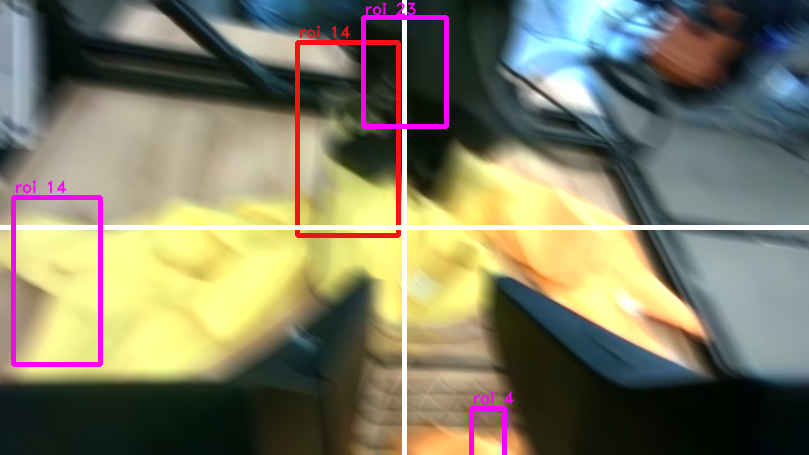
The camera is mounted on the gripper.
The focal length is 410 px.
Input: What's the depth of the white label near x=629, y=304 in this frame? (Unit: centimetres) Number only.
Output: 45.1
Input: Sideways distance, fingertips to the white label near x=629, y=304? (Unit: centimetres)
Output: right: 23.9
